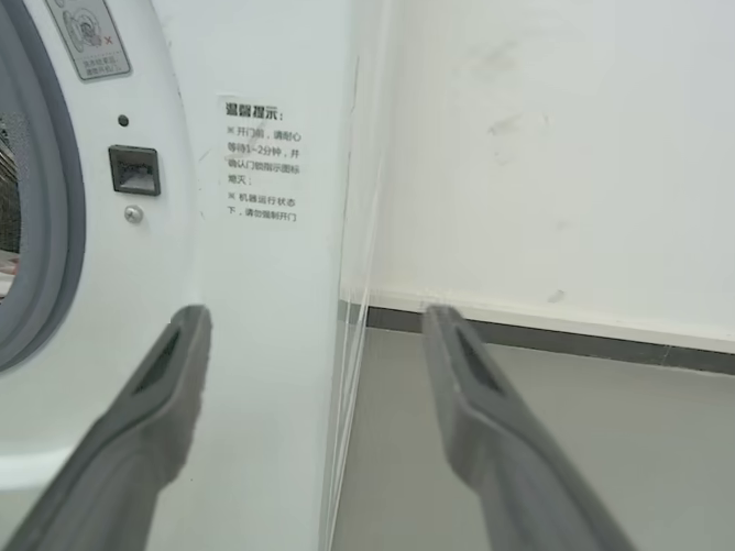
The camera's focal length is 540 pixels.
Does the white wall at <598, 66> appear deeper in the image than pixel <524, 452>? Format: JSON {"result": true}
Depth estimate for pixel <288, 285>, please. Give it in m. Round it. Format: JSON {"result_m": 0.24}
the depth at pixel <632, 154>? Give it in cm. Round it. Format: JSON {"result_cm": 79}
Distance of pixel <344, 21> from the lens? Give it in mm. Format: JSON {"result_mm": 187}
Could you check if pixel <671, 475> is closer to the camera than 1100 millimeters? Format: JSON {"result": true}
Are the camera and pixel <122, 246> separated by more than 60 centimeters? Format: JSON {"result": false}
